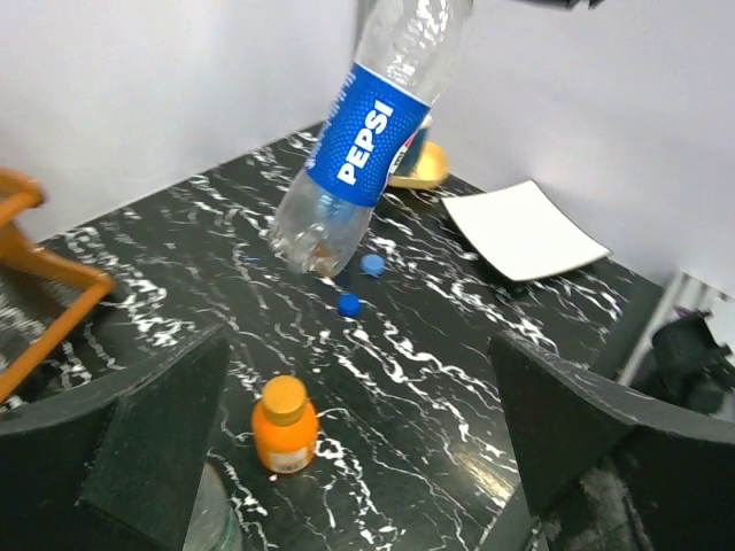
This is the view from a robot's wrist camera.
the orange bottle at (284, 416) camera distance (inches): 15.4
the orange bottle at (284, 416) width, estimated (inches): 2.3
